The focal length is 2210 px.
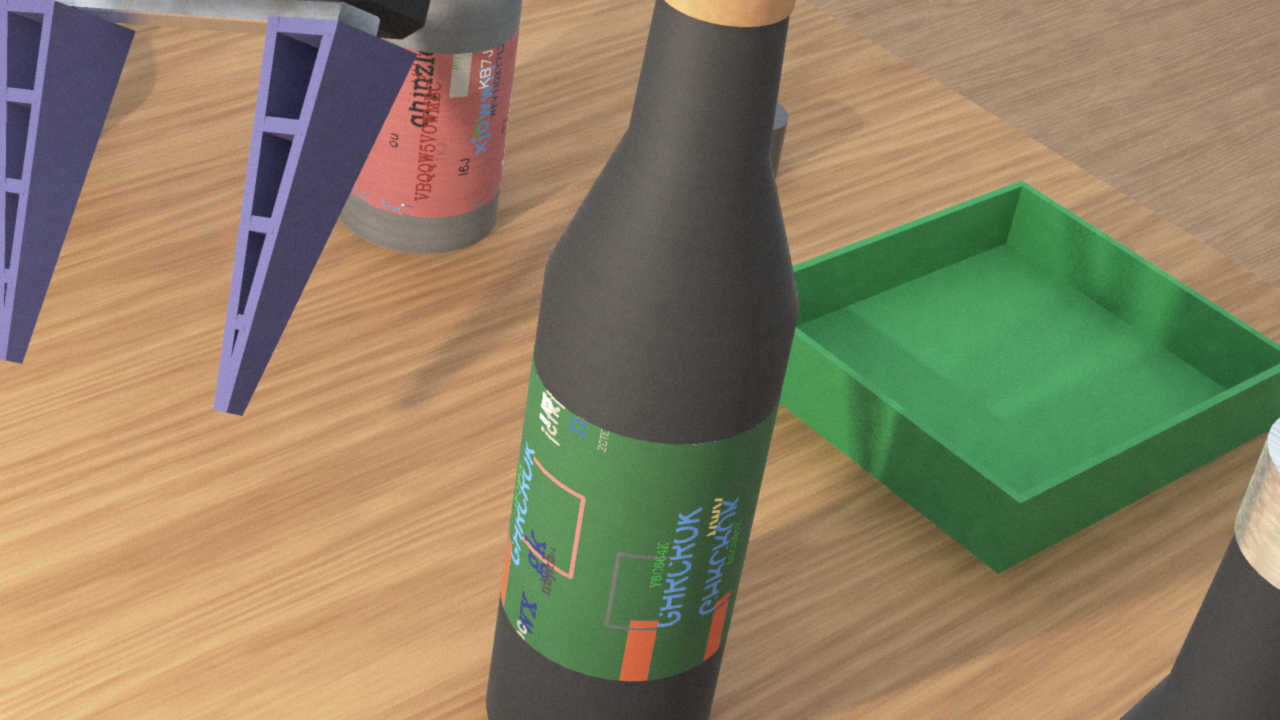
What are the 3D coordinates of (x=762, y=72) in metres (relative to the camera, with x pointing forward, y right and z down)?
(0.469, 0.026, -0.061)

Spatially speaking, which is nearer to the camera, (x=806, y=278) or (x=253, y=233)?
(x=253, y=233)

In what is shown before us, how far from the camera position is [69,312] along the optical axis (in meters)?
0.705

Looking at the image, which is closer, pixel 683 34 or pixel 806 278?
pixel 683 34

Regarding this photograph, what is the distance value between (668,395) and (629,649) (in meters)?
0.078

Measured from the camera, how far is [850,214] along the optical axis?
822 mm

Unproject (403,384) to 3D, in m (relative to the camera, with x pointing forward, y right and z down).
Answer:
(0.699, -0.075, 0.008)

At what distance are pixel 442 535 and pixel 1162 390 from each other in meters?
0.262

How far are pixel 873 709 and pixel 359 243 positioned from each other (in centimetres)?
25.9

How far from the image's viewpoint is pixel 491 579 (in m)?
0.631

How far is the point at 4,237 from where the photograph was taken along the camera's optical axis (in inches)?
21.10

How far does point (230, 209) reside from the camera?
2.514 ft

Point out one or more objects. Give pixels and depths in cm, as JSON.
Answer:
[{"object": "tray", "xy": [1019, 370], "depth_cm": 74.9}]

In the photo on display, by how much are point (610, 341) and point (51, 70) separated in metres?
0.155

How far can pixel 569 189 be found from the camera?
808mm

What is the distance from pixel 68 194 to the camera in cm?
54.0

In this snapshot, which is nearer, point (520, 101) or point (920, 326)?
point (920, 326)

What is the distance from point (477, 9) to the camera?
2.334 ft
